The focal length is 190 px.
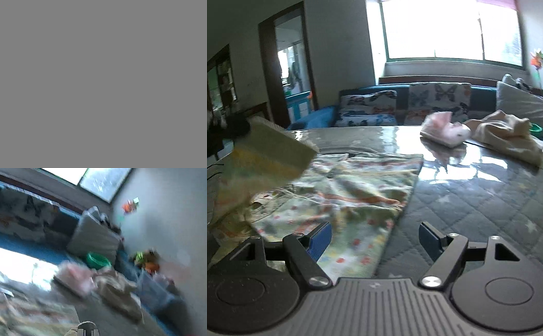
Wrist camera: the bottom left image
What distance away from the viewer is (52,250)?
185.4cm

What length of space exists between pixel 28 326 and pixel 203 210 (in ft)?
6.96

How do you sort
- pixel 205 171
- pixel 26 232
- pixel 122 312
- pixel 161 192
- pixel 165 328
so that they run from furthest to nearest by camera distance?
1. pixel 161 192
2. pixel 205 171
3. pixel 26 232
4. pixel 165 328
5. pixel 122 312

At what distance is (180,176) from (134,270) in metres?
1.41

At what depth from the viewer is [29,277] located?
0.52m

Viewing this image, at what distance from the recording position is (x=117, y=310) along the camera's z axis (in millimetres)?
632

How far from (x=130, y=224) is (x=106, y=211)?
1.965 ft

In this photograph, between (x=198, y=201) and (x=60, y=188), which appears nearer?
(x=198, y=201)

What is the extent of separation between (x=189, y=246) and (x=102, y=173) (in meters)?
1.82

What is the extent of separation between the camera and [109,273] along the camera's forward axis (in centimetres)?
76.4

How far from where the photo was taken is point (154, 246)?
7.549 feet

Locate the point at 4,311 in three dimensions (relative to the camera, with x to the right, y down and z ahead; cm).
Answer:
(-19.8, 11.3, 33.8)

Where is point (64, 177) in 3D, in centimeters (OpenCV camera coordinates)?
(-55.6, -112.8, 272.1)

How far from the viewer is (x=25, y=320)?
35.3 centimetres

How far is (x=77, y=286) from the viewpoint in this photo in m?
0.57

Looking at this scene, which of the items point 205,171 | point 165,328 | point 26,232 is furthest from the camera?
point 205,171

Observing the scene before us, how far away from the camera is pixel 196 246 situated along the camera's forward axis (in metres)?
1.87

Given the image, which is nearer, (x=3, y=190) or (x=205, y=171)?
(x=3, y=190)

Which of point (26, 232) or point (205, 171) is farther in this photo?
point (205, 171)

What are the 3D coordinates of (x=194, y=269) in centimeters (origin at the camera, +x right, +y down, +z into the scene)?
(92.5, 14.5, 180.8)

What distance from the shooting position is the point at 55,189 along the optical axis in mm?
2557

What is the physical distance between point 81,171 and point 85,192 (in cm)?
34.8

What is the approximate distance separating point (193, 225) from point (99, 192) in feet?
5.44
